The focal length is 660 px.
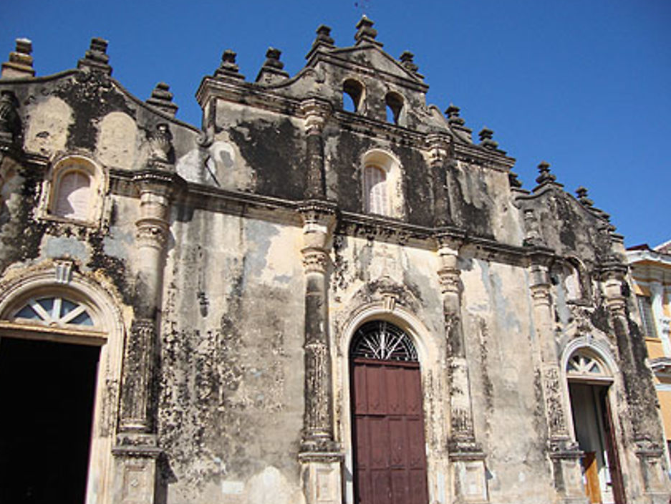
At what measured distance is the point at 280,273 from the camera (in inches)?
512

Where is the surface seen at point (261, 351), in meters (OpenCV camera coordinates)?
(-1.37, 1.86, 12.26)

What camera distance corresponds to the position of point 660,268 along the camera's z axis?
19.0m

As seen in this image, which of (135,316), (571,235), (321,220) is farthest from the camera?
(571,235)

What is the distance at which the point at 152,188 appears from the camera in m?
11.9

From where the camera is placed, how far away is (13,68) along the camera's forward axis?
12948mm

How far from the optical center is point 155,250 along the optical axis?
11750 mm

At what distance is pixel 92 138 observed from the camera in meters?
12.1

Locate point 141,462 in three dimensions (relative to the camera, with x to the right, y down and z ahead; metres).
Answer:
(-3.05, 3.31, 10.37)

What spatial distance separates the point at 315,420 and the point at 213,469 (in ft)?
6.59

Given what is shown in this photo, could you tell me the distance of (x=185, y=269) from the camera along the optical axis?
1211cm

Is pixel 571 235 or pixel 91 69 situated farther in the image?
pixel 571 235

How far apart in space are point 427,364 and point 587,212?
7.51m

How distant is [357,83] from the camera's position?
16.0 metres

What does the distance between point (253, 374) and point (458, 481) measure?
15.5ft

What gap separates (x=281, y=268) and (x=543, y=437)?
720cm

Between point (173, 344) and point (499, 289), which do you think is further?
point (499, 289)

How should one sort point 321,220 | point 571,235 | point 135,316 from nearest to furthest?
point 135,316, point 321,220, point 571,235

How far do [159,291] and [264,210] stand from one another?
276 centimetres

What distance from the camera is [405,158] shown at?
1582cm

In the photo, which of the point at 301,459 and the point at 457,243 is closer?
the point at 301,459

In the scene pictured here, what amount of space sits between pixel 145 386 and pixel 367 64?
9568 millimetres

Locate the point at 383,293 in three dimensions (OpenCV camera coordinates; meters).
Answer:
(1.03, 0.89, 14.02)
